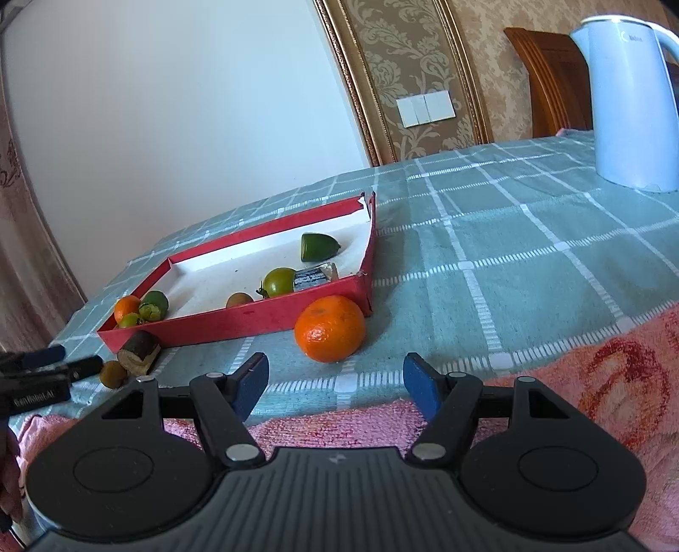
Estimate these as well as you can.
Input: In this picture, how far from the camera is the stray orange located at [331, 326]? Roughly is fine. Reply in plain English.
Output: That's 187 millimeters.
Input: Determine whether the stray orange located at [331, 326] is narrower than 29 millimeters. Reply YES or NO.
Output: NO
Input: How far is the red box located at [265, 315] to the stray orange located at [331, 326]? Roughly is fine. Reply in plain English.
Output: Somewhere around 70 millimeters.
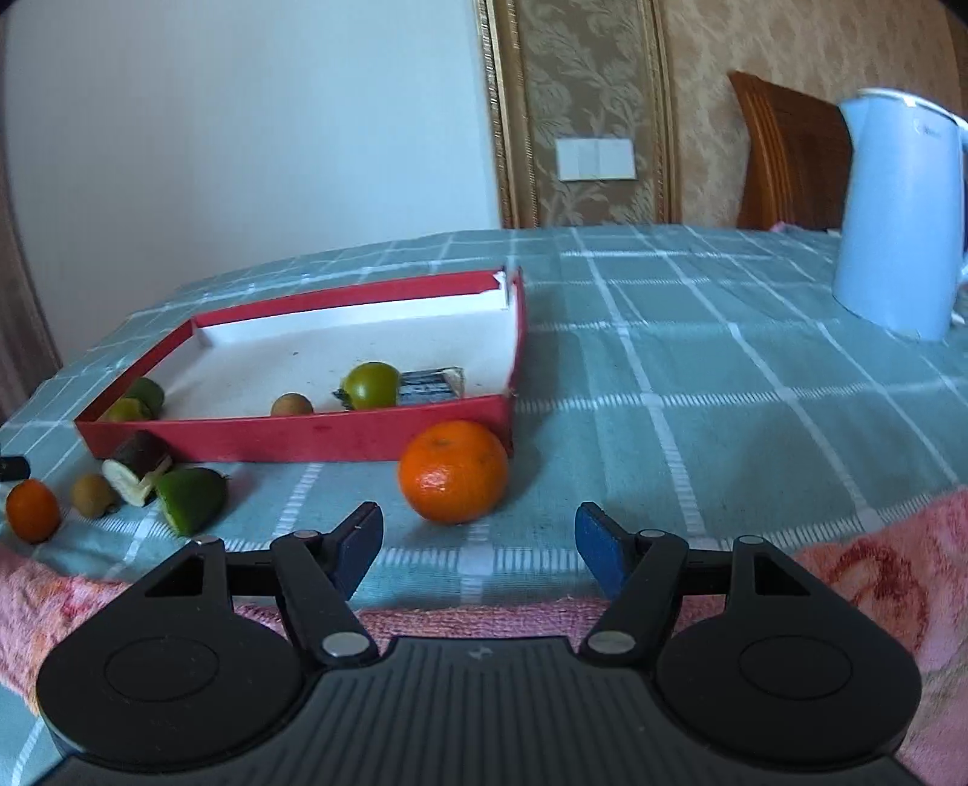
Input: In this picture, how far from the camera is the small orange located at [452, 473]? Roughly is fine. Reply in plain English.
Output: That's 170 millimeters.
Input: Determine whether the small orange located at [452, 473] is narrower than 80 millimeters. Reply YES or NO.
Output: YES
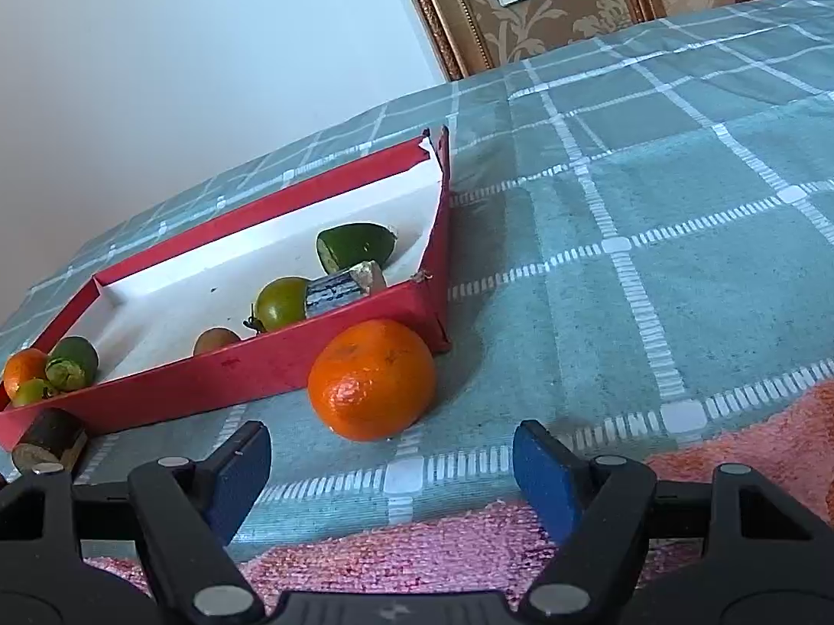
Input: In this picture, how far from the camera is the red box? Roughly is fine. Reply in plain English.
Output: That's 425 millimeters.
